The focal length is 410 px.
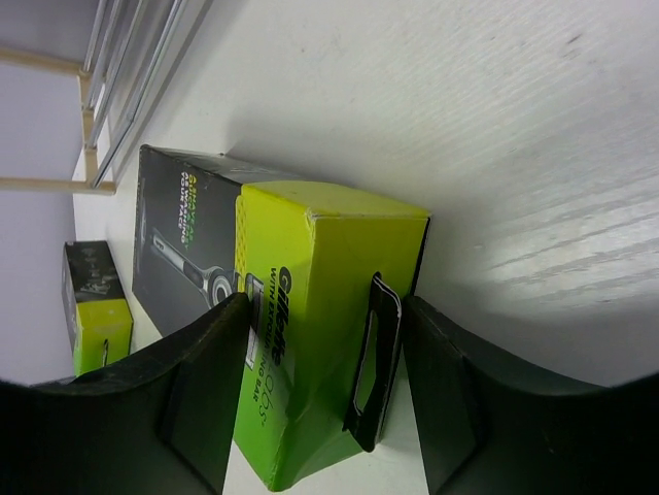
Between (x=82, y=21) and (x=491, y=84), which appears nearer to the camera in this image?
(x=491, y=84)

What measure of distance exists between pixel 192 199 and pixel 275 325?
0.298ft

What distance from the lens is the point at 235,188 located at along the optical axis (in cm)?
14.4

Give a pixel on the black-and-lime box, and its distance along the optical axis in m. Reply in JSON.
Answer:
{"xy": [319, 258], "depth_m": 0.111}

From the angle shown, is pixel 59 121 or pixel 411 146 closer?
pixel 411 146

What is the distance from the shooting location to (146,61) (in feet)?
1.36

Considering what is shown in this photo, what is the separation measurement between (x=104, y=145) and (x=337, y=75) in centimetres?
53.3

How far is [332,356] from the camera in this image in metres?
0.12

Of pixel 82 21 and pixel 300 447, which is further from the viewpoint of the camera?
pixel 82 21

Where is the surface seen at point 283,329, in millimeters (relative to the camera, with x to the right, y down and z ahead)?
(-13, 26, 125)

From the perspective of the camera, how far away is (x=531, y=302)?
4.60 inches

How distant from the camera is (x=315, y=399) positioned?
125 mm

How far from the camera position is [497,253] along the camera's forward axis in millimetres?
125

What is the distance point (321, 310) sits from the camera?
0.12 meters

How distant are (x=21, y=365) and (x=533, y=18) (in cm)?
96.5

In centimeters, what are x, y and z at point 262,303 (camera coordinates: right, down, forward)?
(-2.1, 1.9, 13.3)

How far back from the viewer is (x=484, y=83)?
4.98 inches

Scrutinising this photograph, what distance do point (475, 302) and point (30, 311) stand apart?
3.050 feet
